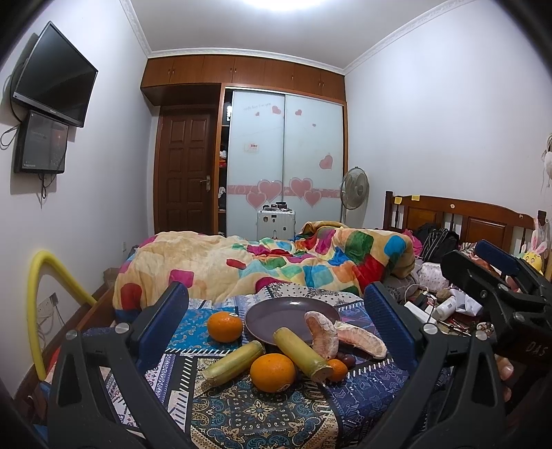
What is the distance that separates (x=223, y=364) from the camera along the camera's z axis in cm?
24.5

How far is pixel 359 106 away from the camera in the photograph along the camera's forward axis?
2087 millimetres

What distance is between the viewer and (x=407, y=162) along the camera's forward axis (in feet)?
4.960

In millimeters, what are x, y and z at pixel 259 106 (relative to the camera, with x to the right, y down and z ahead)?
(-190, -1326, 2159)

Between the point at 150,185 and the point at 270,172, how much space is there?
5.526 feet

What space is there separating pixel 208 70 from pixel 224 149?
100.2 centimetres

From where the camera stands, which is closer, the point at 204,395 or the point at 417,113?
the point at 204,395

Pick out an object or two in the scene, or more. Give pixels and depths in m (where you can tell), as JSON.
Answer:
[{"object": "colourful quilt", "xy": [276, 263], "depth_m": 0.908}, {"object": "yellow tube", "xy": [32, 293]}, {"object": "empty purple plate", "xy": [286, 316], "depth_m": 0.431}]

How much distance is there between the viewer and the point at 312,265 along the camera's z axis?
869mm

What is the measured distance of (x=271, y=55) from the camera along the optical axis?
199.2 cm

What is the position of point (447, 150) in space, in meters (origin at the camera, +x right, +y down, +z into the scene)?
(1.217, -0.512, 1.081)

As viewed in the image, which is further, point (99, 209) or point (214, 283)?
point (99, 209)

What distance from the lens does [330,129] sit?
2.366 meters

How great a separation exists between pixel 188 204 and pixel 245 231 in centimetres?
98.2

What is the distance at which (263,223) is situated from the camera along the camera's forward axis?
1991mm

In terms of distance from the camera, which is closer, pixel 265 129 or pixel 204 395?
pixel 204 395

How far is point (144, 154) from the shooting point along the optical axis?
90.75 inches

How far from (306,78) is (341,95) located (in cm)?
50.5
